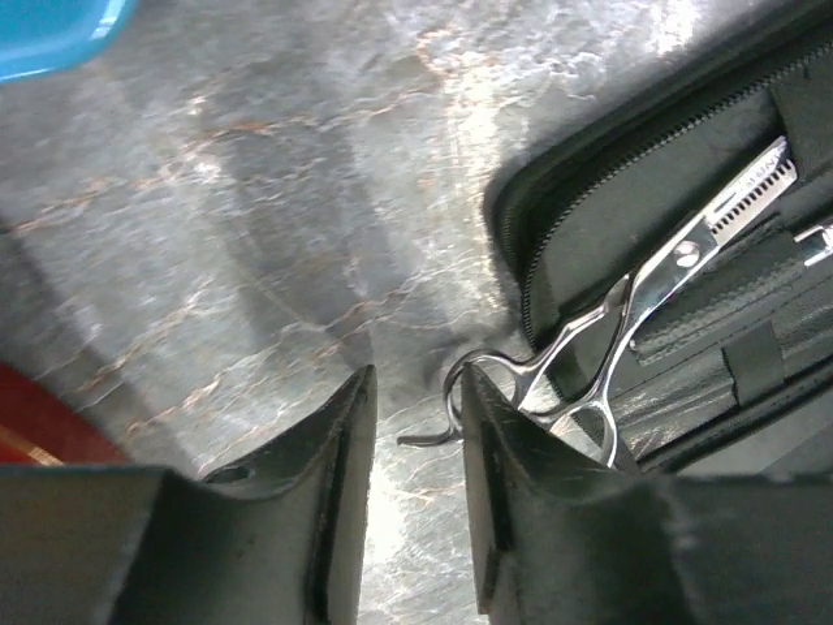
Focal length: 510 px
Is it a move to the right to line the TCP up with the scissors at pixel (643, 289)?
Yep.
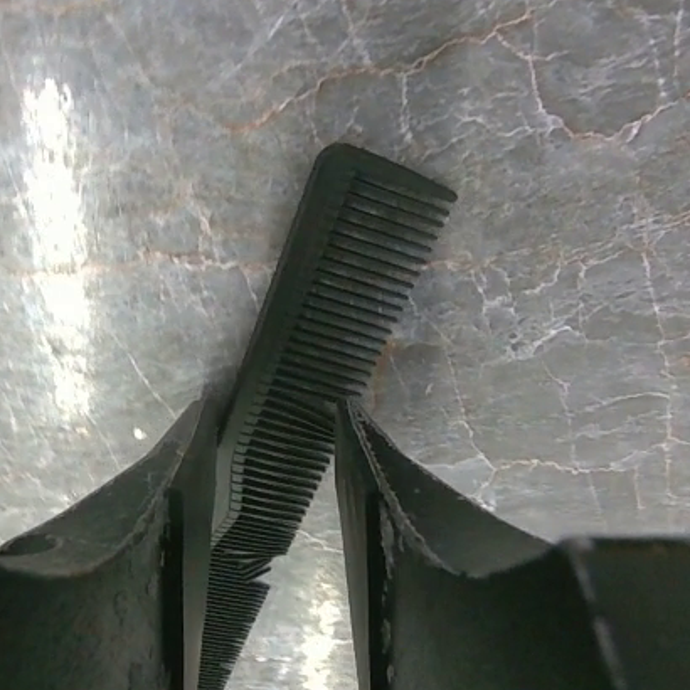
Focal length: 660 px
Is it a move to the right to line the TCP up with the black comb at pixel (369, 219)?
Yep.
